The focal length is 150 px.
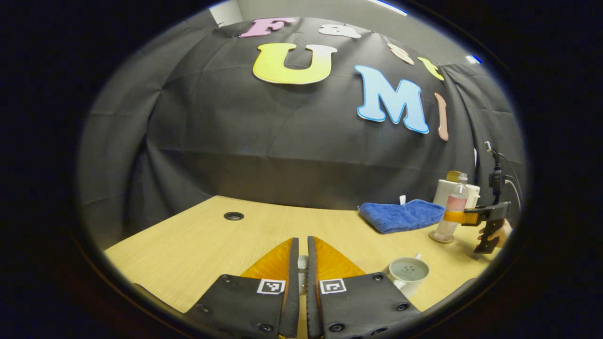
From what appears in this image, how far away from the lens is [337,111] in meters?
0.483

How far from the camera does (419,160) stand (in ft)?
1.669

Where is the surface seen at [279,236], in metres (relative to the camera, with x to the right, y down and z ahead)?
(-0.050, 0.156, 0.302)

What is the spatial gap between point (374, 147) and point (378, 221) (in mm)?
299

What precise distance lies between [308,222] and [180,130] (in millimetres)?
607

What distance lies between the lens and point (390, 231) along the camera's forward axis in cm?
33.1

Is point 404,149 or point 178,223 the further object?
point 404,149

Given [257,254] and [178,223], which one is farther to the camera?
[178,223]

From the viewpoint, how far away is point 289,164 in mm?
495

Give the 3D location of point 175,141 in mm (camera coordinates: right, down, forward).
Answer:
(-502, -144, 426)

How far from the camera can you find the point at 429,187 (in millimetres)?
525

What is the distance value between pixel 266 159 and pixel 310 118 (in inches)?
8.50

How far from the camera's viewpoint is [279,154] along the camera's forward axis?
19.25 inches

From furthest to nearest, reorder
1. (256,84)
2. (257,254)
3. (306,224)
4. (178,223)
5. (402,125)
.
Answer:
(402,125) > (256,84) > (306,224) > (178,223) > (257,254)

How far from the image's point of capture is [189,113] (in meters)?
0.427

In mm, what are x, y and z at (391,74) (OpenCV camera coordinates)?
(425, -533, 465)

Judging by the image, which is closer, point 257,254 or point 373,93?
point 257,254

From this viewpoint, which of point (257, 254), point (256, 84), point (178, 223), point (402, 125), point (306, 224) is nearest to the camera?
point (257, 254)

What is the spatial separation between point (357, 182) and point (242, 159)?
0.416 meters

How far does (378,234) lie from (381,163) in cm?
30.0

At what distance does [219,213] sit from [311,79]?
0.592 metres

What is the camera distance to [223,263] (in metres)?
0.172

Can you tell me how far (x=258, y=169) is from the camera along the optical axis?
494 millimetres
